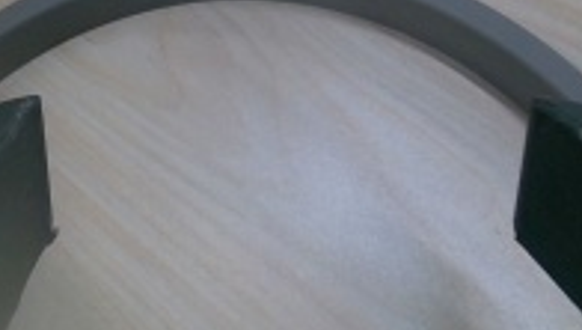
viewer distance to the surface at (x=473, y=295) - 5.9 in
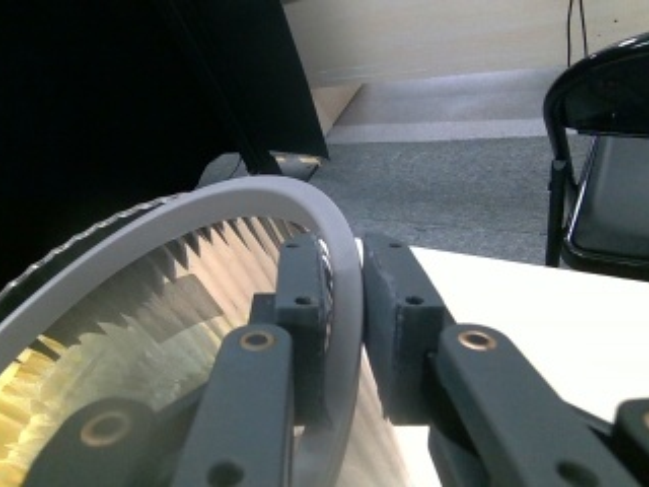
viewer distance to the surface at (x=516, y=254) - 47.9 in
